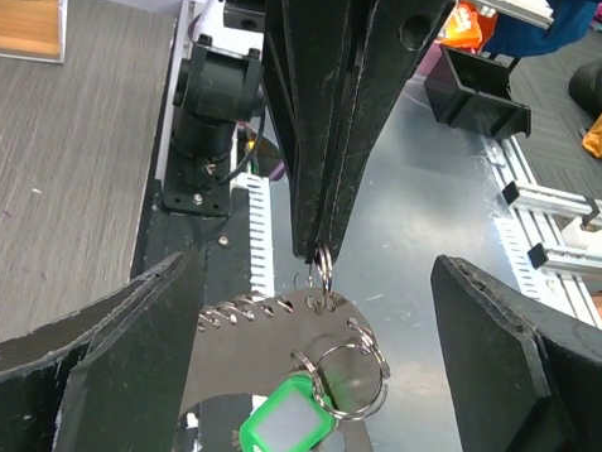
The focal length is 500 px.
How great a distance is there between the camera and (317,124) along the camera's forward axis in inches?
5.64

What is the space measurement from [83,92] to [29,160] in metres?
0.12

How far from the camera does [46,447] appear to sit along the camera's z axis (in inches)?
2.66

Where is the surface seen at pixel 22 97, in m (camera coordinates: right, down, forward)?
(-0.301, -0.139, 0.544)

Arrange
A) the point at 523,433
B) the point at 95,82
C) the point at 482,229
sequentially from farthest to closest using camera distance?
the point at 482,229, the point at 95,82, the point at 523,433

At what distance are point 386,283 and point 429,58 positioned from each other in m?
0.46

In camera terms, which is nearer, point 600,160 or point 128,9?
point 128,9

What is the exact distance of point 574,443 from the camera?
2.65 inches

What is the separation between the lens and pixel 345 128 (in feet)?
0.47

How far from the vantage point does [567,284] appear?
0.67 metres

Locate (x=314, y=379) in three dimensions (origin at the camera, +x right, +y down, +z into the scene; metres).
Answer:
(0.004, 0.046, 0.152)

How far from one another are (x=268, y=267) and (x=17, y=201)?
0.801ft

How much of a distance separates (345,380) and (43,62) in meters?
0.58

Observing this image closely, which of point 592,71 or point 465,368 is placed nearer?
point 465,368

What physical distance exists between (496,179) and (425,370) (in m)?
0.38

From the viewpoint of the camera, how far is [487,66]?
0.83 meters

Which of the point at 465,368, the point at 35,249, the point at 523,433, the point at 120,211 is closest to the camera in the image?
the point at 523,433

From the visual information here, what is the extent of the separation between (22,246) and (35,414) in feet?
1.44

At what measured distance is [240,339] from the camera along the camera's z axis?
187 mm

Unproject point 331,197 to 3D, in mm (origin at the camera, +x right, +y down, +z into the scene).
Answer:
(10, -9, 154)

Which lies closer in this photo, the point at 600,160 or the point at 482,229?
the point at 482,229

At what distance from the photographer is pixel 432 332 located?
54.4 centimetres

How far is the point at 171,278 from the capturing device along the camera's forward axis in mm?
121
